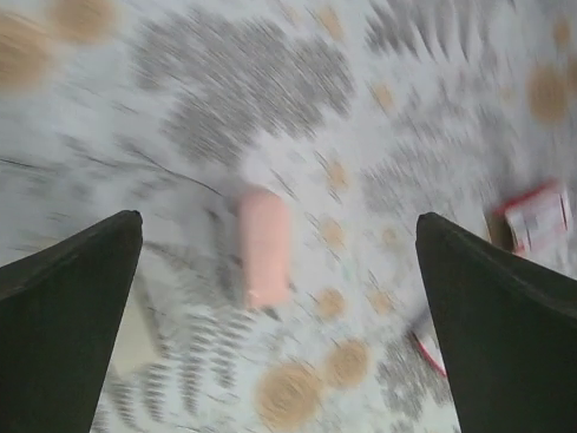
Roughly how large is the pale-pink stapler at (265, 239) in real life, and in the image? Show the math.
True span ≈ 6.1 cm
Endpoints: (263, 188), (269, 306)
Apparent span = sqrt((269 - 263)^2 + (306 - 188)^2) = 118 px
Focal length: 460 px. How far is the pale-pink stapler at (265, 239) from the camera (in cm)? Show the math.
Distance from the camera = focal length * true span / apparent span = 460 * 6.1 / 118 = 23.8 cm
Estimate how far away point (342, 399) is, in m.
0.280
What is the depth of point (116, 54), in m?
0.238
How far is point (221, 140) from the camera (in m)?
0.257
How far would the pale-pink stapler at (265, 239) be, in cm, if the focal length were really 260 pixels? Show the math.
Distance from the camera = focal length * true span / apparent span = 260 * 6.1 / 118 = 13.4 cm
